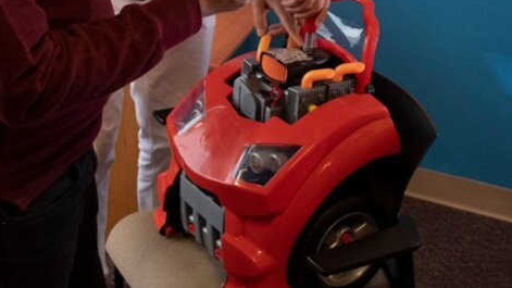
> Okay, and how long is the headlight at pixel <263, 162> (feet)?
Approximately 0.3 ft.
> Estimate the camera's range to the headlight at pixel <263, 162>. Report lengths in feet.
5.0 ft or so.
